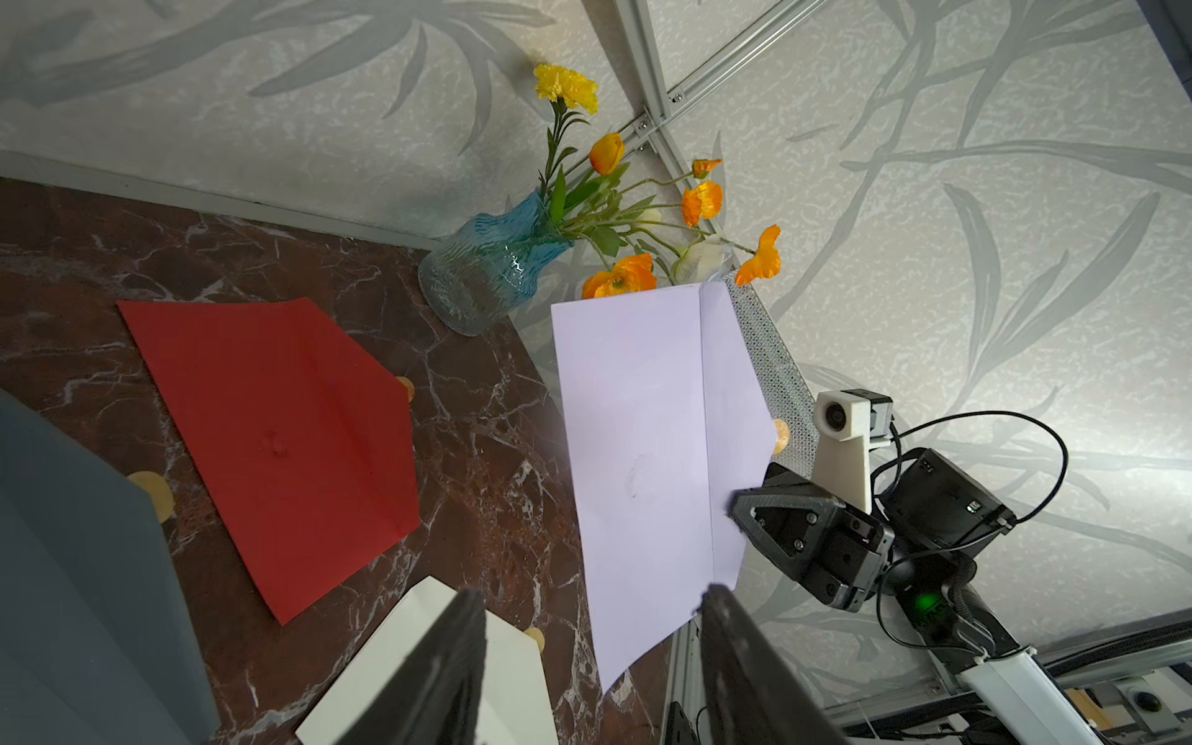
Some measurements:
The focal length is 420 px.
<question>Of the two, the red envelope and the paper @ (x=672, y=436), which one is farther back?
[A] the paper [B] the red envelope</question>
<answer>B</answer>
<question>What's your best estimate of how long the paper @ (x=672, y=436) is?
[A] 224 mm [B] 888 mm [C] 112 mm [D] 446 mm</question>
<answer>A</answer>
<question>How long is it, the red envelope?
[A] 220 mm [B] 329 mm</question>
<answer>A</answer>
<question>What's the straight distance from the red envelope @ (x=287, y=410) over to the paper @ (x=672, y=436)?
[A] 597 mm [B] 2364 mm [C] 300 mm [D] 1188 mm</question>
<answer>C</answer>
